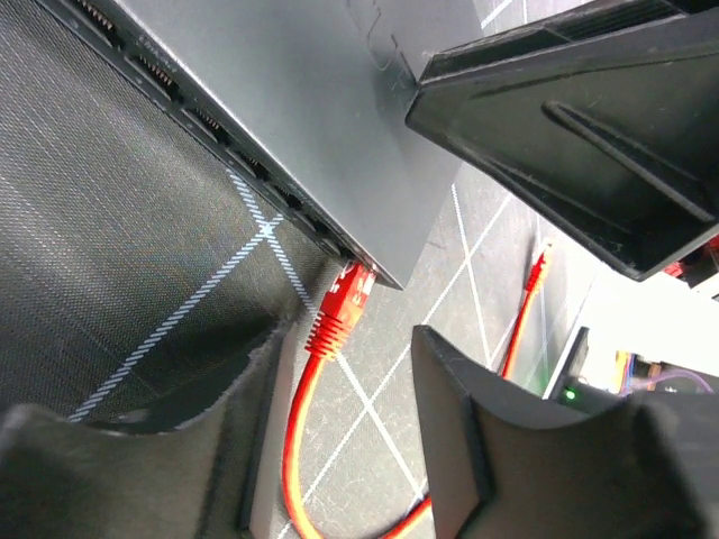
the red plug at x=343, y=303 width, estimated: 1.4 cm
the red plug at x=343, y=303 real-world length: 3.4 cm
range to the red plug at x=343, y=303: 14.7 cm
